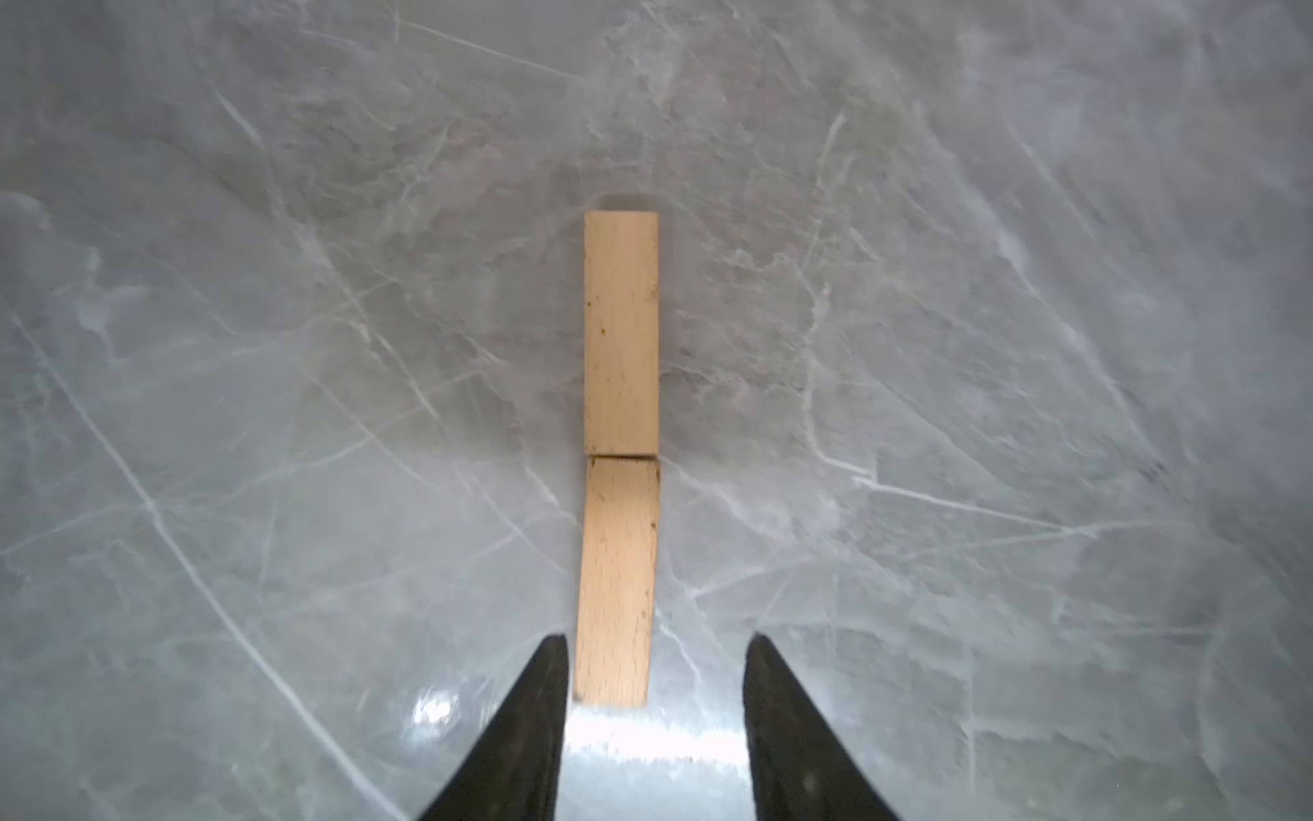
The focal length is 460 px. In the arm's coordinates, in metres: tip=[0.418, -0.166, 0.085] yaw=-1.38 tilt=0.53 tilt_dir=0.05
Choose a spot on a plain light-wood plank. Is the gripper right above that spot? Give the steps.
Plain light-wood plank: at (622, 503)
Spot straight below the gripper: (640, 580)
Offset right in the picture ≈ -0.006 m
Offset up in the picture ≈ 0.023 m
Picture right, in the arm's axes = (cos(yaw), sin(yaw)) = (cos(-1.38), sin(-1.38)) = (0.190, -0.982)
Picture up, in the arm's axes = (-sin(yaw), cos(yaw)) = (0.982, 0.190)
Move = offset right × picture right + offset up × picture up = -0.006 × (0.190, -0.982) + 0.023 × (0.982, 0.190) = (0.021, 0.010) m
Target = tip + move = (0.418, -0.166) + (0.021, 0.010) = (0.439, -0.156) m
Distance to move = √(0.021² + 0.010²) = 0.023 m
Lined up (within 0.02 m)? 0.023 ≥ 0.02, so no
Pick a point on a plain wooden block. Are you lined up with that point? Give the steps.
Plain wooden block: at (622, 292)
Spot straight below the gripper: (640, 580)
Offset right in the picture ≈ -0.006 m
Offset up in the picture ≈ 0.088 m
Picture right, in the arm's axes = (cos(yaw), sin(yaw)) = (cos(-1.38), sin(-1.38)) = (0.190, -0.982)
Picture up, in the arm's axes = (-sin(yaw), cos(yaw)) = (0.982, 0.190)
Move = offset right × picture right + offset up × picture up = -0.006 × (0.190, -0.982) + 0.088 × (0.982, 0.190) = (0.085, 0.023) m
Target = tip + move = (0.418, -0.166) + (0.085, 0.023) = (0.503, -0.143) m
Distance to move = √(0.085² + 0.023²) = 0.088 m
Lined up (within 0.02 m)? 0.088 ≥ 0.02, so no
